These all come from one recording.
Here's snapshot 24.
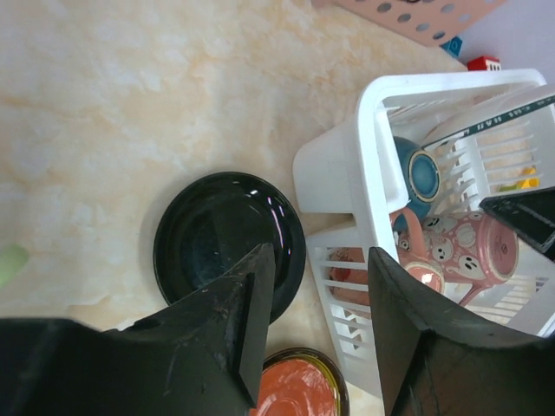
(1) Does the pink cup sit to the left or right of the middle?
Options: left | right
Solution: right
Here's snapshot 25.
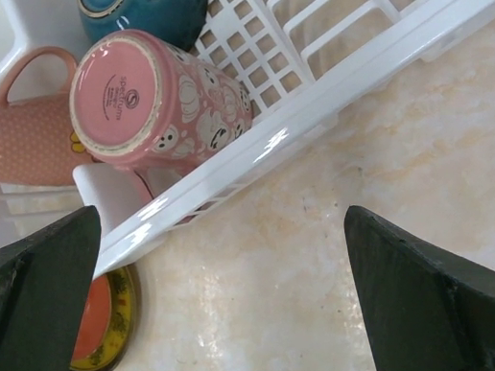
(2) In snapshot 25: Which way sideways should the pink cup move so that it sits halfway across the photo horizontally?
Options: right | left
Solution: right
